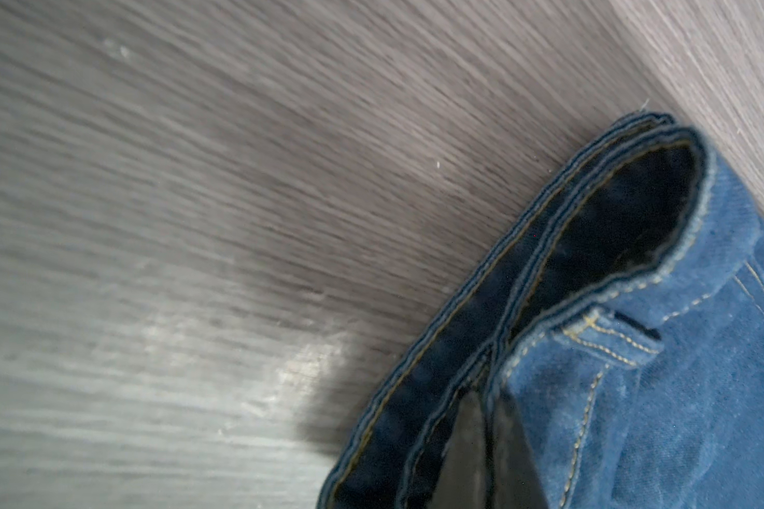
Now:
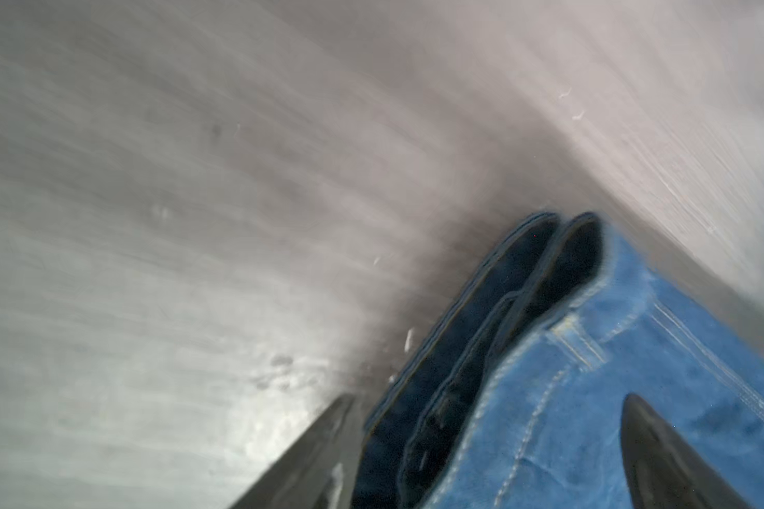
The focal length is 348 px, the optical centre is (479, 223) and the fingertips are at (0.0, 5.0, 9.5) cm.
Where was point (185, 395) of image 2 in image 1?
[183, 335]
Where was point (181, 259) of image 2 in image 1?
[155, 132]
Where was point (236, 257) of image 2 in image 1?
[240, 138]
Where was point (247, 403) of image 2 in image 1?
[267, 348]
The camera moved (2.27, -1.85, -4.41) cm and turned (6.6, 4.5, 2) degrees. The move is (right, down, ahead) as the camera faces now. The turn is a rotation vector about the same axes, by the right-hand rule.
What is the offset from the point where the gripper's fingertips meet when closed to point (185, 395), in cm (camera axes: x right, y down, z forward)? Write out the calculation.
Match in image 1: (183, 335)
Lens distortion: small
Without the rotation = (183, 335) rotated by (-6.6, -4.5, -2) degrees = (121, 404)
Disparity in x = 121 - 185 = -64 px
Pixels from centre = 121 - 479 = -358 px
Depth = (focal length * move right - pixels from centre * move ahead) / disparity = (348 * 2.27 - (-358) * (-4.41)) / (-64) = (789.96 - 1578.78) / (-64) = -788.82 / (-64) = 12.3 cm
Right of the camera: about -10.4 cm
Down from the camera: about 5.7 cm
Offset = (right, down, depth) - fingertips = (-10.4, 5.7, 12.3) - (0.0, 5.0, 9.5) = (-10.4, 0.7, 2.8) cm
Between the fingers? no
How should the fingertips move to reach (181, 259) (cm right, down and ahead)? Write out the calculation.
Match in image 1: (155, 132)
Lens distortion: small
Without the rotation = (155, 132) rotated by (-6.6, -4.5, -2) degrees = (106, 181)
Disparity in y = 181 - 259 = -78 px
Pixels from centre = 181 - 223 = -42 px
Depth = (focal length * move down - pixels from centre * move ahead) / disparity = (348 * (-1.85) - (-42) * (-4.41)) / (-78) = (-643.8 - 185.22) / (-78) = -829.02 / (-78) = 10.6 cm
Right of the camera = (x - centre x) * depth / focal length = (181 - 479) * 10.6 / 348 = -9.1 cm
Down from the camera = (y - centre y) * depth / focal length = (259 - 223) * 10.6 / 348 = 1.1 cm
Offset = (right, down, depth) - fingertips = (-9.1, 1.1, 10.6) - (0.0, 5.0, 9.5) = (-9.1, -3.9, 1.1) cm
Between the fingers? no
